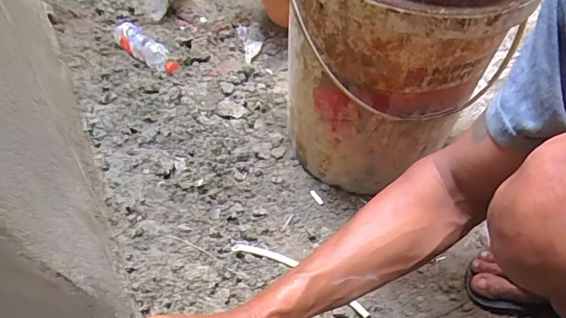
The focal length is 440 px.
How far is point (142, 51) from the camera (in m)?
0.86
